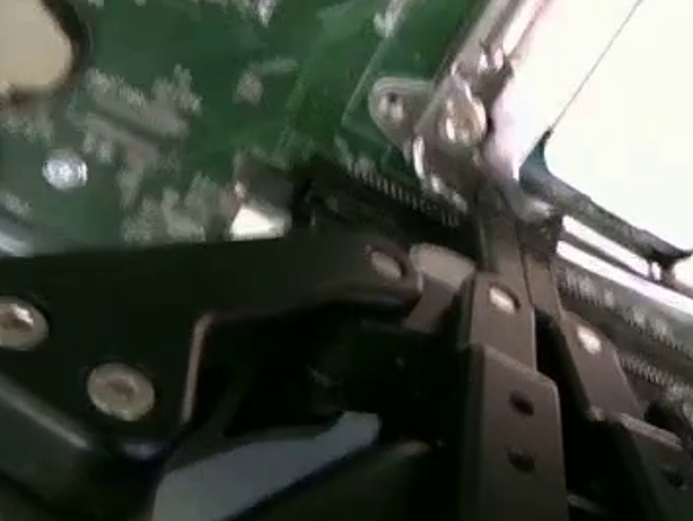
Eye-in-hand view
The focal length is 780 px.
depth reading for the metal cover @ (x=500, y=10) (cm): 14
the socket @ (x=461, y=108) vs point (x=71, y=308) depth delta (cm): 6
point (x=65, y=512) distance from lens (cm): 7
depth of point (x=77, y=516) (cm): 7
